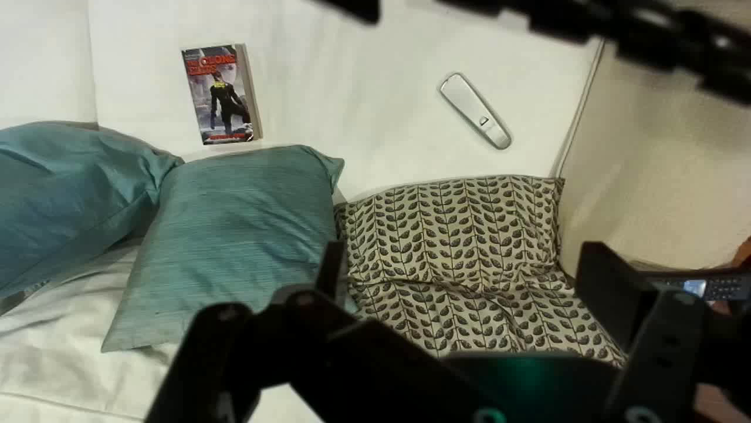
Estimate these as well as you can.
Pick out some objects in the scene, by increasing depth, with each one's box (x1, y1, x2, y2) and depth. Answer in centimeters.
black remote control: [640, 268, 751, 301], 62.4 cm
patterned beige pillow: [336, 176, 624, 364], 73.2 cm
teal pillow: [102, 146, 344, 352], 73.4 cm
teal pillow: [0, 123, 181, 298], 76.2 cm

